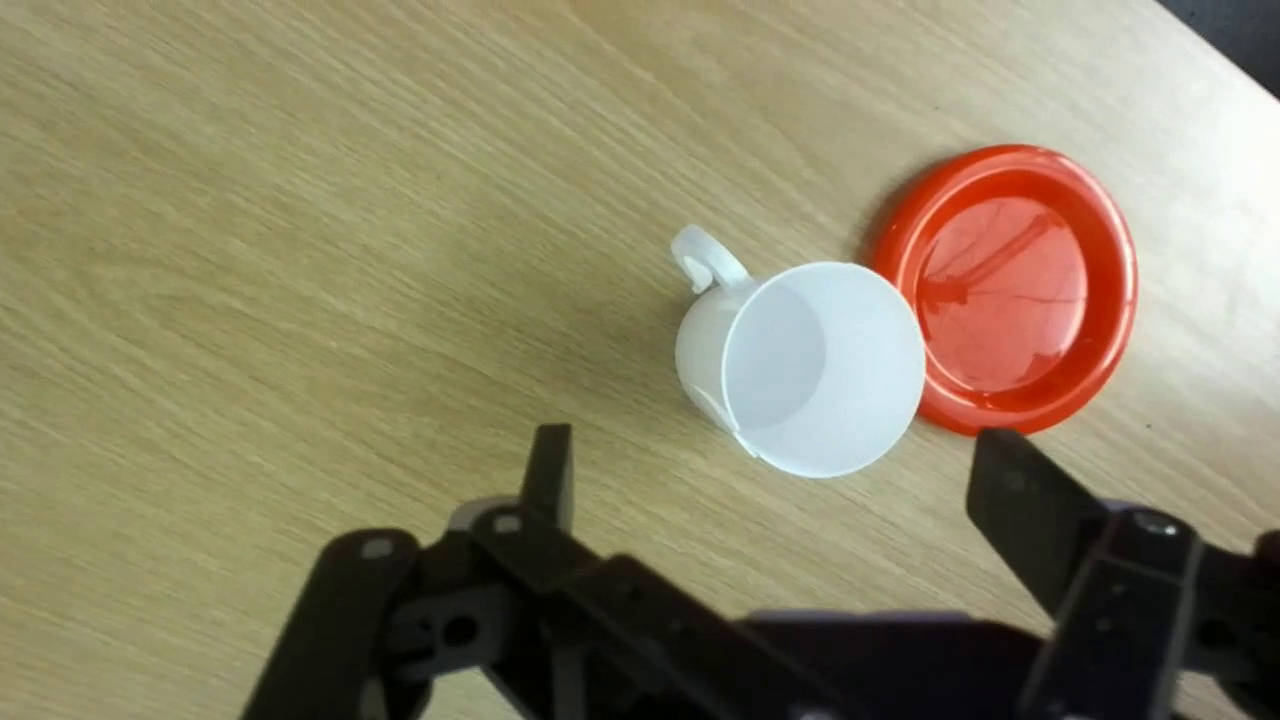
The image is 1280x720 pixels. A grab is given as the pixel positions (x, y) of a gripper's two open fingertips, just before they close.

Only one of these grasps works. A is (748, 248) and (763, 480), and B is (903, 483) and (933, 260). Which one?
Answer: A

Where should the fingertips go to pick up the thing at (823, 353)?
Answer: [[735, 473], [800, 236]]

